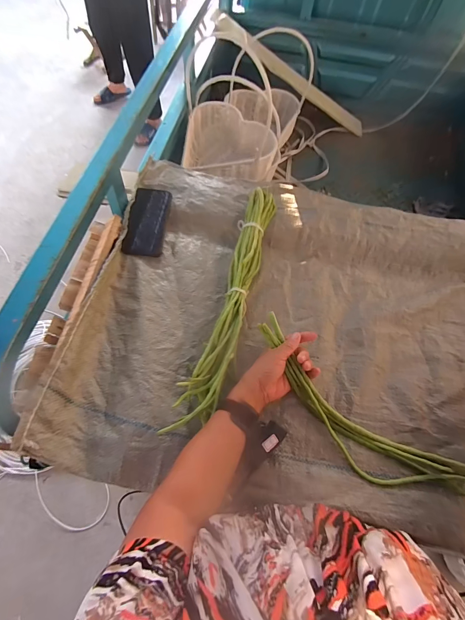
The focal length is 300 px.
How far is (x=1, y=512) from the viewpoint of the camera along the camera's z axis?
104.3cm

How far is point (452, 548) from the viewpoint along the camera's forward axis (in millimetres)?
439

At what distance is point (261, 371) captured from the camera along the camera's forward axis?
48.0 cm

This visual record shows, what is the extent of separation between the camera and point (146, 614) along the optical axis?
214 mm

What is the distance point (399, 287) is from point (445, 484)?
0.360 meters

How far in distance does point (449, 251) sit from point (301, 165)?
0.777m

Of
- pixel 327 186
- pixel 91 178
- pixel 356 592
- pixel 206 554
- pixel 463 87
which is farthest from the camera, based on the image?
pixel 463 87

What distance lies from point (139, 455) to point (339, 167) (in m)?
1.240

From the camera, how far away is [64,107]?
2149 millimetres

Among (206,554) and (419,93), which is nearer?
(206,554)

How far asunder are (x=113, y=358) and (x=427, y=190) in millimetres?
1293

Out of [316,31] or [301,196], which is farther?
[316,31]

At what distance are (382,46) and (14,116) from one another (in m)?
2.287

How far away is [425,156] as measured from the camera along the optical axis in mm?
1322

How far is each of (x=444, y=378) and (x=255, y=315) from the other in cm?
34.6

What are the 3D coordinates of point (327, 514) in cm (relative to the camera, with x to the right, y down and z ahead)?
(10.8, 23.4, 35.2)

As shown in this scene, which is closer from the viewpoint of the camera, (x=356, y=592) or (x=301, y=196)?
(x=356, y=592)

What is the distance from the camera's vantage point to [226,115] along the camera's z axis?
3.319 ft

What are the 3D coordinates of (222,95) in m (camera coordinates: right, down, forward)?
(-0.043, -0.878, 1.262)

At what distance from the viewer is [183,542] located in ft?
0.951

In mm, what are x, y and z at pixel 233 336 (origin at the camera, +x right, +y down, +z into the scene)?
(0, 46, 527)

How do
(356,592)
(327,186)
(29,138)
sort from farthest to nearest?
(29,138) > (327,186) > (356,592)

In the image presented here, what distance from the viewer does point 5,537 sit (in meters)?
0.995
